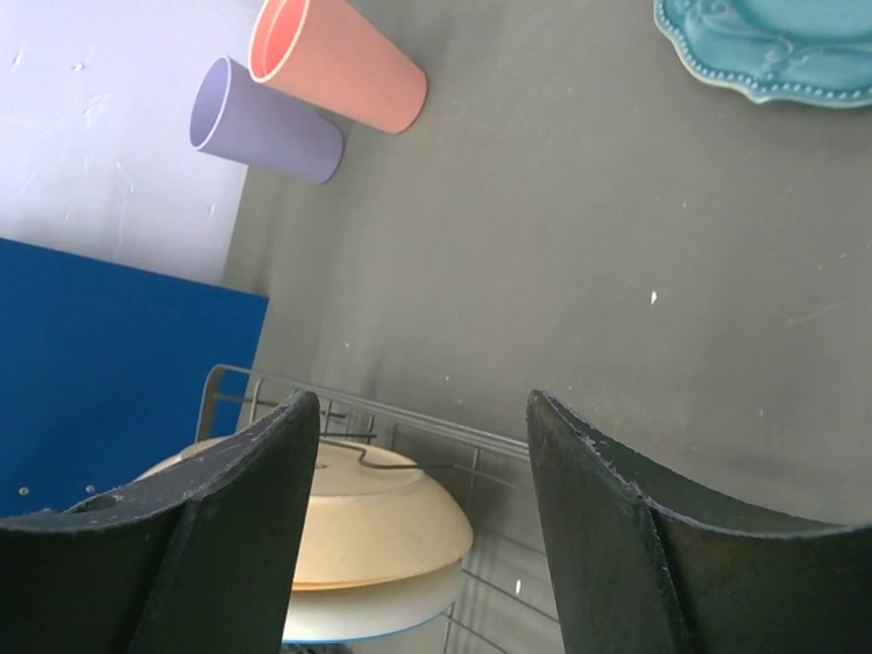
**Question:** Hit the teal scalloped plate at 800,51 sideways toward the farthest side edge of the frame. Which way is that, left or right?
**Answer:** left

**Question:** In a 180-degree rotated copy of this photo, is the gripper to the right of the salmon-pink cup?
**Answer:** no

